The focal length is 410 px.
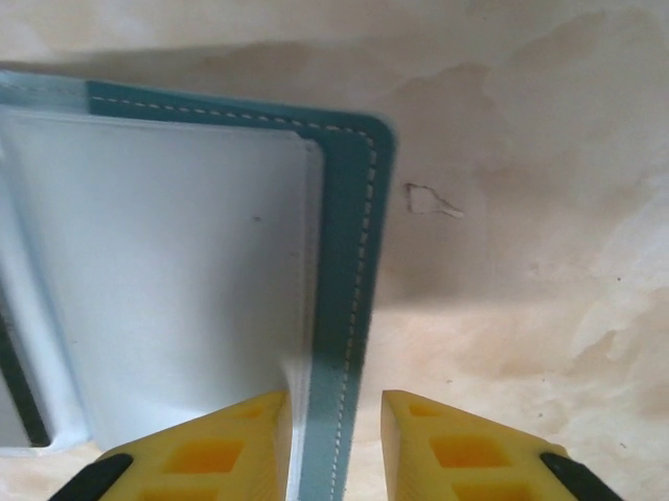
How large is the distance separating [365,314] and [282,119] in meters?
0.05

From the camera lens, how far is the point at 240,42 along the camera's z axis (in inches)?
3.14

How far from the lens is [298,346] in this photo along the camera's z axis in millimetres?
110

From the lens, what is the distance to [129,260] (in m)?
0.10

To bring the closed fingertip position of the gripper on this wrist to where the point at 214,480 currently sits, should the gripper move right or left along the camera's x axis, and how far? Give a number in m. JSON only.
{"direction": "left", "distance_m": 0.018}

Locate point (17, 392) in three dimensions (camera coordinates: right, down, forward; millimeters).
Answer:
(-84, 37, 108)

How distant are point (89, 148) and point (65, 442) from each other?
0.297ft

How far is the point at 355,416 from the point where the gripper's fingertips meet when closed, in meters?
0.03

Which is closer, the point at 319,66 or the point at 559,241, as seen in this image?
the point at 319,66

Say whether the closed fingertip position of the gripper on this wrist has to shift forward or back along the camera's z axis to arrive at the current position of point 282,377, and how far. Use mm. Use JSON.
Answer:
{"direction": "forward", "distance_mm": 21}

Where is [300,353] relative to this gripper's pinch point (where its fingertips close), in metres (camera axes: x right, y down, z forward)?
(-0.010, -0.009, 0.018)

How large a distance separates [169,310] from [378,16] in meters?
0.08

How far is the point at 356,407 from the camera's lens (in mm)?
122

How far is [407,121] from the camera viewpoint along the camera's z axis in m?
0.09

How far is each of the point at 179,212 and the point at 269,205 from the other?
2.0 centimetres

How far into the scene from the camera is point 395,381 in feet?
0.41

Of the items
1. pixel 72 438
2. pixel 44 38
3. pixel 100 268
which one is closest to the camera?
pixel 44 38

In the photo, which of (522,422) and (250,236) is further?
(522,422)

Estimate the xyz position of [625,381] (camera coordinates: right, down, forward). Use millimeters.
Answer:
(94, 41, 131)

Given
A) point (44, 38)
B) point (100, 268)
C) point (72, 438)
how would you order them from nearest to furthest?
point (44, 38), point (100, 268), point (72, 438)

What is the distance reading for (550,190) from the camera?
0.323ft

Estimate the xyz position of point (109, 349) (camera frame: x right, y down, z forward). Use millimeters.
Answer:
(-60, 25, 109)

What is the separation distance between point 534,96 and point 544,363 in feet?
0.26

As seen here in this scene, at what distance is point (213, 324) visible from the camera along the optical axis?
10.6cm

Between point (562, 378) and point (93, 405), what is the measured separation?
0.469 feet

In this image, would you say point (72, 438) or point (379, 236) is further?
point (72, 438)

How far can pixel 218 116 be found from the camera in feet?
0.28
